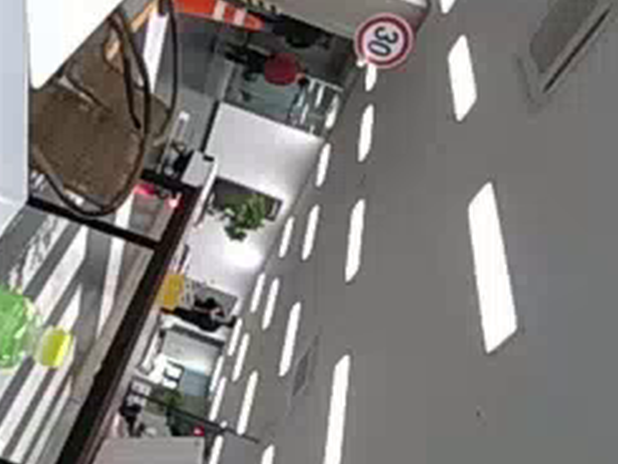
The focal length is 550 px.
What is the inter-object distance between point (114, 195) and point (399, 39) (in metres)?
3.628

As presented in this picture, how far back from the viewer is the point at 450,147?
5.260m

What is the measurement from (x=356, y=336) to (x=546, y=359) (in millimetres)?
3104

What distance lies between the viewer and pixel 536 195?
354.2 cm

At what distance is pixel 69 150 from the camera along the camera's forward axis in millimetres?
1563

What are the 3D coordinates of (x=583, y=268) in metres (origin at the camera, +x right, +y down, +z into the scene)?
(1.344, 0.177, 2.903)

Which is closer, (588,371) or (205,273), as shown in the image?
(588,371)

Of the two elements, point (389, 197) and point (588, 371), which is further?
point (389, 197)

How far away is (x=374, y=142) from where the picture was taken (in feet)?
27.277

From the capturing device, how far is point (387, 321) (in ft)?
17.223

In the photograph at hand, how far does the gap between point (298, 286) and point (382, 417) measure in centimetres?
470.7

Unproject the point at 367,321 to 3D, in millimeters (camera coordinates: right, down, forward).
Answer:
(576, 923, 5817)

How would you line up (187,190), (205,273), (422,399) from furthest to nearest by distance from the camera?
1. (205,273)
2. (422,399)
3. (187,190)

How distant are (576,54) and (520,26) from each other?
4.235ft

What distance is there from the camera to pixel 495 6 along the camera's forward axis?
5.494 m

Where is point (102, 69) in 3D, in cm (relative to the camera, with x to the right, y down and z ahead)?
(-73.5, -58.1, 184.4)

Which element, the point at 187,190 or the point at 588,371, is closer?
the point at 187,190

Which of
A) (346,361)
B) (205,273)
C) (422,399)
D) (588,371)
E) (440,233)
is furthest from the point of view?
(205,273)

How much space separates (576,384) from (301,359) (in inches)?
202.56

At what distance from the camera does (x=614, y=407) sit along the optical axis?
2.447 m

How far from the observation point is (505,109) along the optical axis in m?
4.412

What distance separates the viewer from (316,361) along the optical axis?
704.5 centimetres

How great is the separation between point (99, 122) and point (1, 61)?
1.472 meters
